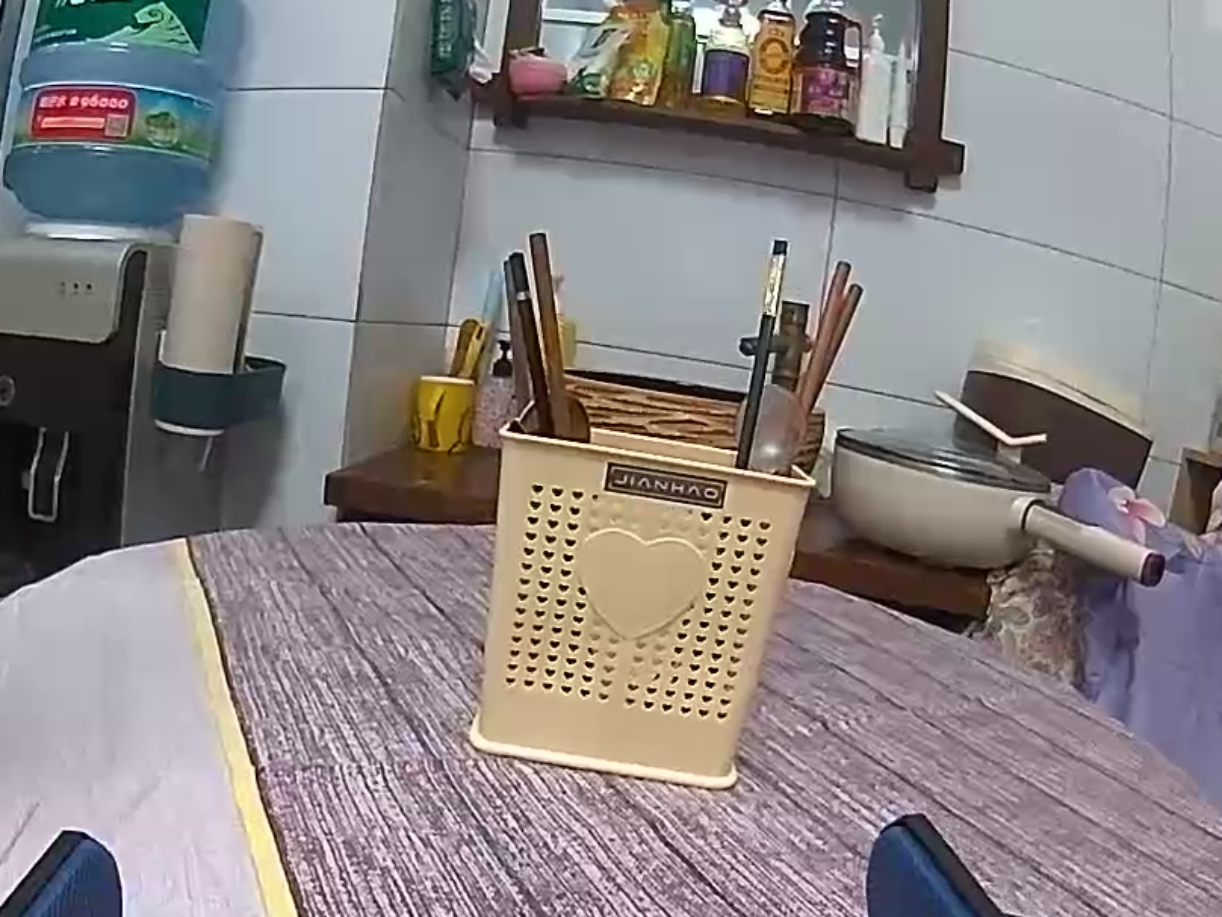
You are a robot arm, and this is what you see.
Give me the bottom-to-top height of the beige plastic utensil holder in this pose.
It's 0.147 m tall.
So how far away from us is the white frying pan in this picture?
Its depth is about 0.937 m.
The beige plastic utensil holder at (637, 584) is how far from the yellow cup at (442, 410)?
Roughly 0.953 m in a straight line.
